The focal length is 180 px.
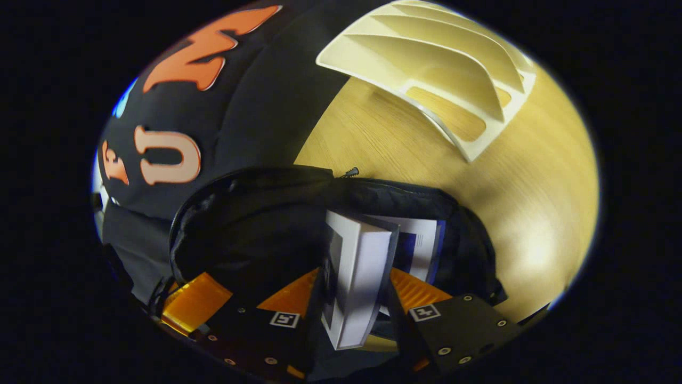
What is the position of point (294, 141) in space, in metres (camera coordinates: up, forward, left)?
(0.226, 0.572, 0.173)

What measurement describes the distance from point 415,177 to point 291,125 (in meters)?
0.450

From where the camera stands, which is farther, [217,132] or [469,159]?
[217,132]

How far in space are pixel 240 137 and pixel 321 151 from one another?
10.88 inches

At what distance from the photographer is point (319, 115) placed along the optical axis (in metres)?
0.510

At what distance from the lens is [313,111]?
0.490 meters

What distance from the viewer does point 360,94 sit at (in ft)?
1.222

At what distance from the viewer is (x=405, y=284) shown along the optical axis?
0.100 m

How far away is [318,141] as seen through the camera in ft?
1.679

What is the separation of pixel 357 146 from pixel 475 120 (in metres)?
0.251

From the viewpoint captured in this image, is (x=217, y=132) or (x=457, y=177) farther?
(x=217, y=132)

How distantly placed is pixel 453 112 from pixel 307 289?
30.9cm

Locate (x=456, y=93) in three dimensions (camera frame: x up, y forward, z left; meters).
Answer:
(0.190, 0.178, -0.185)

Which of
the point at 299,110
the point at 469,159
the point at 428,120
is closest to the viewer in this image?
the point at 469,159

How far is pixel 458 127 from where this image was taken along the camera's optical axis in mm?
188

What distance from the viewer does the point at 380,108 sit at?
31.5cm

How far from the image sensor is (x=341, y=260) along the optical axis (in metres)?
0.111

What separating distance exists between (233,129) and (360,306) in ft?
1.875

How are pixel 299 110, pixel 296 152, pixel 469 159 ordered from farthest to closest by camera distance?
1. pixel 296 152
2. pixel 299 110
3. pixel 469 159

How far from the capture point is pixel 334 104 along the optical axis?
465 mm

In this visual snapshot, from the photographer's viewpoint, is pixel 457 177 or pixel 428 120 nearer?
pixel 457 177

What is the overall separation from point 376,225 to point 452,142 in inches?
7.79

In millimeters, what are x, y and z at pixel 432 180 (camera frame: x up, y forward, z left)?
(26, 220, -129)
